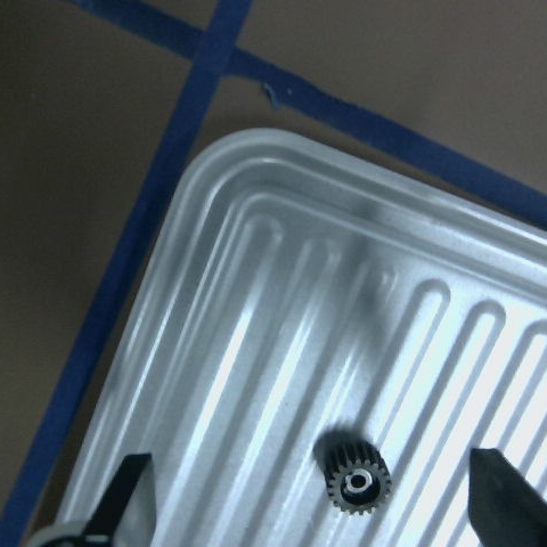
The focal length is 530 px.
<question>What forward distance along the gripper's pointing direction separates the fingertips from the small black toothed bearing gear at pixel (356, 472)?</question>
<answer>1.5 cm</answer>
